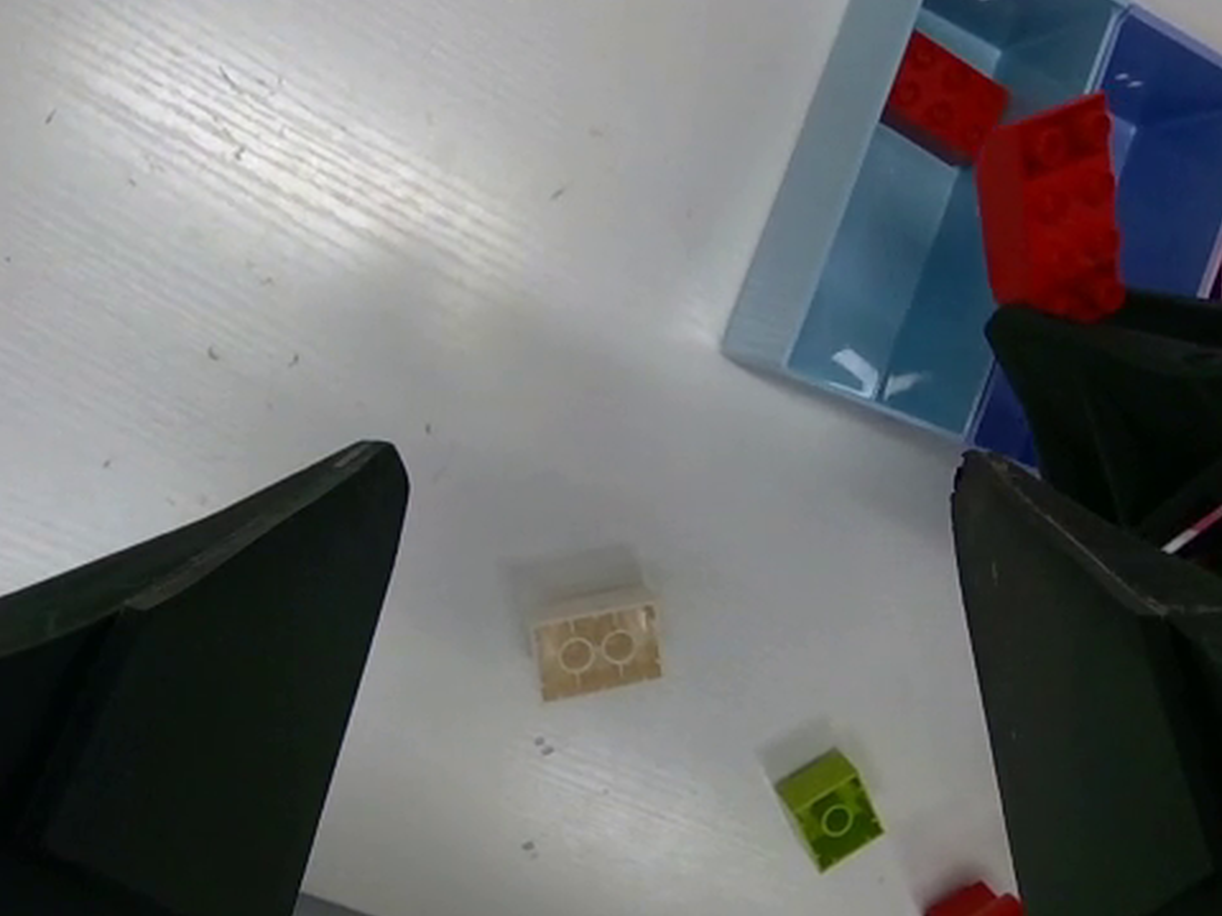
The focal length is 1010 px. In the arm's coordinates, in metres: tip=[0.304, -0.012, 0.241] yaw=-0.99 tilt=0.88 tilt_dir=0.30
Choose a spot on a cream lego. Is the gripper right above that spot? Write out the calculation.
Cream lego: pixel (593, 636)
Going straight down, the gripper lands at: (495, 371)
Offset right in the image ≈ 0.032 m
Offset up in the image ≈ -0.097 m
Image right, in the arm's axes = (cos(yaw), sin(yaw)) = (cos(-0.99), sin(-0.99)) = (0.549, -0.836)
Image up, in the arm's axes = (-sin(yaw), cos(yaw)) = (0.836, 0.549)
Move = offset right * image right + offset up * image up = 0.032 * (0.549, -0.836) + (-0.097) * (0.836, 0.549) = (-0.064, -0.080) m
Target = tip + move = (0.304, -0.012) + (-0.064, -0.080) = (0.240, -0.092) m
Length of the move = sqrt((-0.064)^2 + (-0.080)^2) = 0.102 m
Lined up (within 0.02 m)? 0.102 >= 0.02, so no
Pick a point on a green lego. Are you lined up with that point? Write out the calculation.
Green lego: pixel (830, 802)
Going straight down, the gripper lands at: (495, 371)
Offset right in the image ≈ 0.130 m
Offset up in the image ≈ -0.176 m
Image right, in the arm's axes = (cos(yaw), sin(yaw)) = (cos(-0.99), sin(-0.99)) = (0.549, -0.836)
Image up, in the arm's axes = (-sin(yaw), cos(yaw)) = (0.836, 0.549)
Move = offset right * image right + offset up * image up = 0.130 * (0.549, -0.836) + (-0.176) * (0.836, 0.549) = (-0.076, -0.205) m
Target = tip + move = (0.304, -0.012) + (-0.076, -0.205) = (0.228, -0.217) m
Length of the move = sqrt((-0.076)^2 + (-0.205)^2) = 0.219 m
Lined up (within 0.02 m)? 0.219 >= 0.02, so no
